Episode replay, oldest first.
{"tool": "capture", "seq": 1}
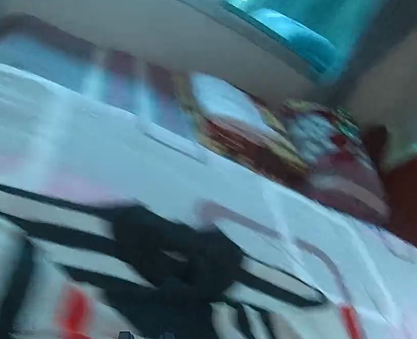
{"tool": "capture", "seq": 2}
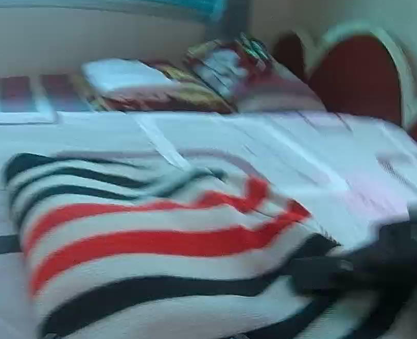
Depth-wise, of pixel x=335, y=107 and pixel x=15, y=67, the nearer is pixel x=15, y=67.
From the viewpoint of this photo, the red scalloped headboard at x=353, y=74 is 180.9 centimetres away.
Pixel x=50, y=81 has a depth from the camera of 164.9 centimetres.
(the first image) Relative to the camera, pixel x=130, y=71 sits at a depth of 164.4 centimetres.
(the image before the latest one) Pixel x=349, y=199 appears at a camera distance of 160.3 centimetres.
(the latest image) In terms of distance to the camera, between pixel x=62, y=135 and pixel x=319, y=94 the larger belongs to pixel x=319, y=94.
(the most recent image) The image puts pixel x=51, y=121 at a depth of 42.5 centimetres.
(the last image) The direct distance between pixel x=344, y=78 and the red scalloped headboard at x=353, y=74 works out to 6.1 centimetres.
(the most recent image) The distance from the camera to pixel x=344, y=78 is 185.7 centimetres.
